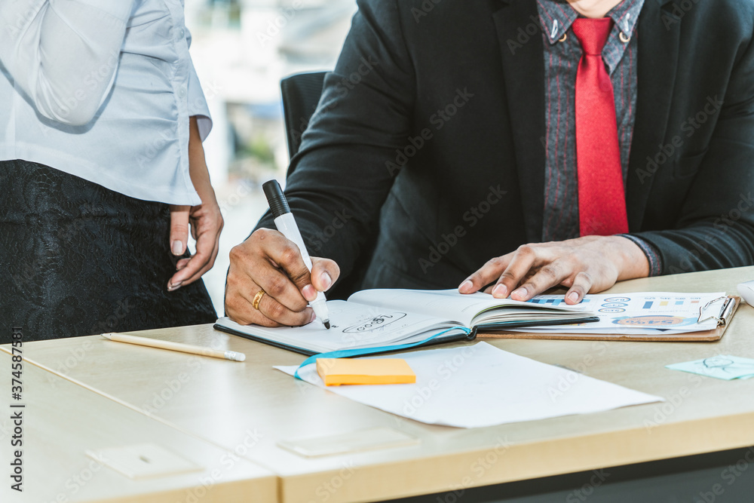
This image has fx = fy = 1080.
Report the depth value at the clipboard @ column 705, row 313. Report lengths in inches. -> The camera is separated from the clipboard @ column 705, row 313 by 36.8 in.
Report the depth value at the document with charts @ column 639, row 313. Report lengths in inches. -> The camera is separated from the document with charts @ column 639, row 313 by 37.9 in.
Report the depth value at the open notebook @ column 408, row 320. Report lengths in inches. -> The camera is separated from the open notebook @ column 408, row 320 by 36.8 in.
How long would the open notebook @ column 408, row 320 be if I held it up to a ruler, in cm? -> Tip to tip, the open notebook @ column 408, row 320 measures about 32.5 cm.
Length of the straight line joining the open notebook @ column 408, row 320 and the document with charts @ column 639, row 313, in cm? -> In the real scene, the open notebook @ column 408, row 320 and the document with charts @ column 639, row 313 are separated by 20.8 cm, point to point.
